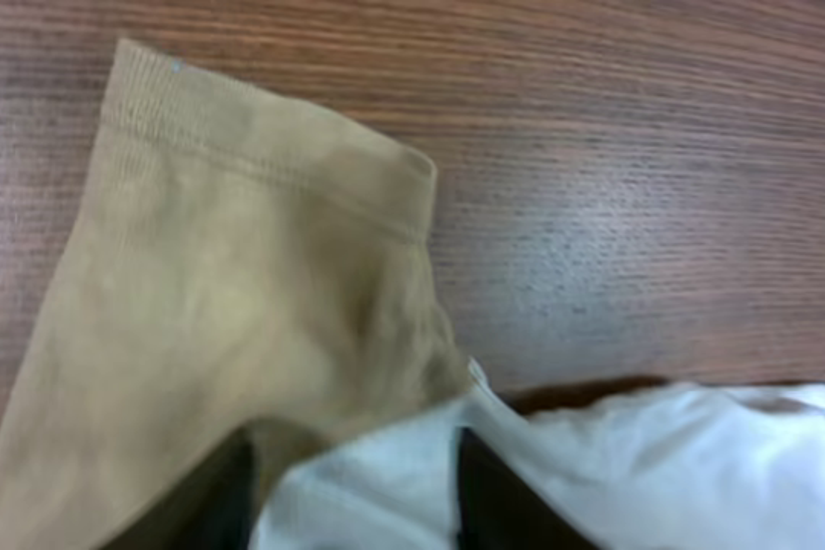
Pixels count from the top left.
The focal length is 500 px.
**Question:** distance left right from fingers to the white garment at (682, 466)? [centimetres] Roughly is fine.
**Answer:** Right by 10cm

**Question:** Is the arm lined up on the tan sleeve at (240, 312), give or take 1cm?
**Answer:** No

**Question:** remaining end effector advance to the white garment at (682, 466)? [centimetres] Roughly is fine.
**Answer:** 4cm

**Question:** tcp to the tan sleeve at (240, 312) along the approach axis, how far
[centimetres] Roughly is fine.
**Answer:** 2cm

